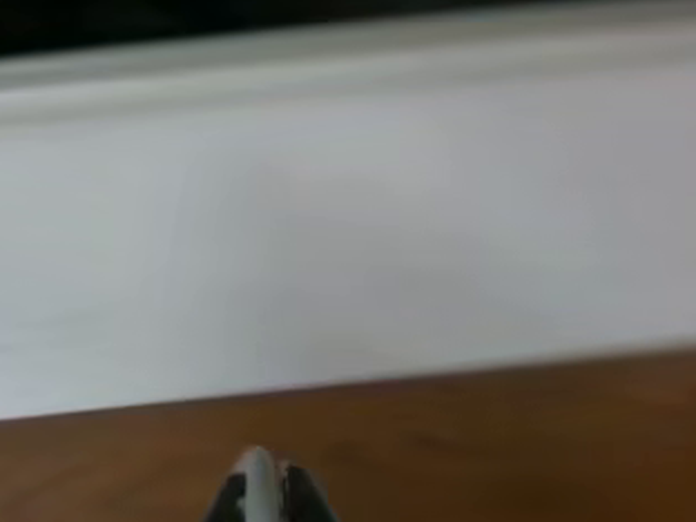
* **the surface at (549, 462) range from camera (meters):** 0.723
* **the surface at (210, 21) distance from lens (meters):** 0.518
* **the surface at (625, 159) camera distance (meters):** 0.631
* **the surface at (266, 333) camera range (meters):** 0.696
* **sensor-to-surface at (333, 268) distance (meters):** 0.653
